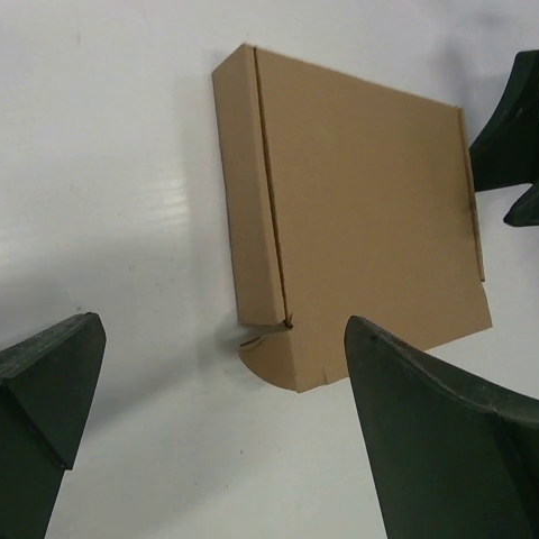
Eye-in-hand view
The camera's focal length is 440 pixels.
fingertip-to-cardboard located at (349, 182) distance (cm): 12.8
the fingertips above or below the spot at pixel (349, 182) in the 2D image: below
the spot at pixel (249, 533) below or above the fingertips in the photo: below
